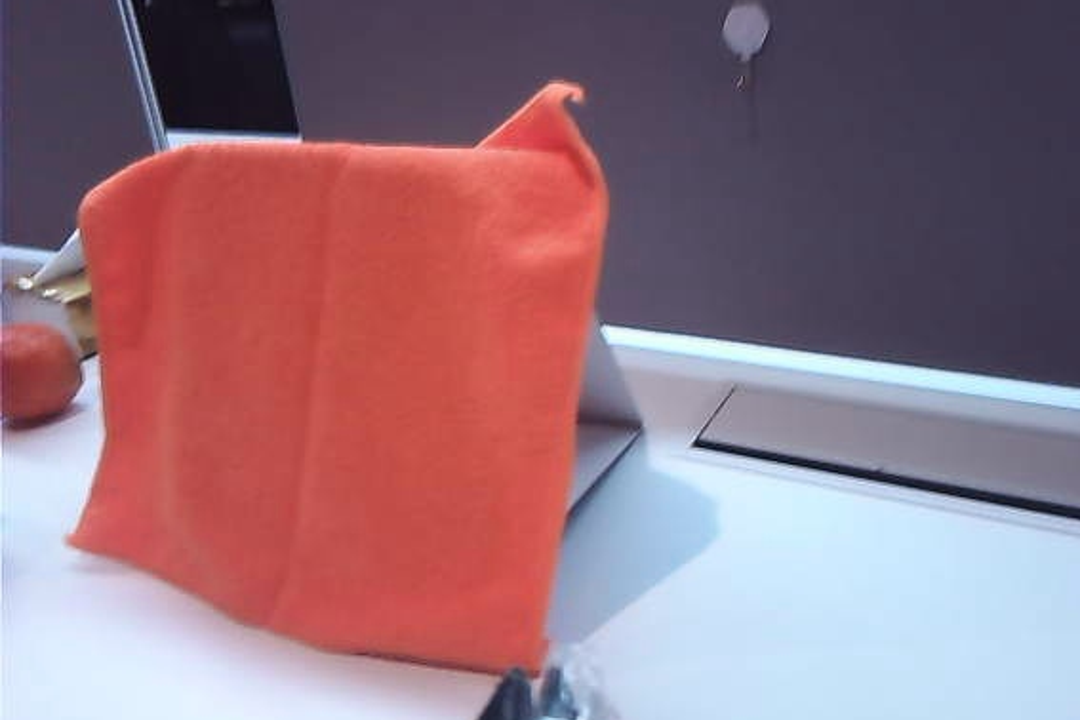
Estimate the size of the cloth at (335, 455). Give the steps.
Actual size ≈ 24.5 cm
Edges: (330, 648), (345, 143)
Size in the image = √((345 − 330)² + (648 − 143)²) = 505 px
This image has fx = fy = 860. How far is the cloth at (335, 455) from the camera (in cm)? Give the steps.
Distance = focal length × actual size / size in the image = 860 × 24.5 / 505 = 41.7 cm
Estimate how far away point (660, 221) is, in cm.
66.7
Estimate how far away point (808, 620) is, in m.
0.427
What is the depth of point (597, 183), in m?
0.374
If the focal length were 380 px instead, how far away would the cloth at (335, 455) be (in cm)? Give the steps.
Distance = focal length × actual size / size in the image = 380 × 24.5 / 505 = 18.4 cm
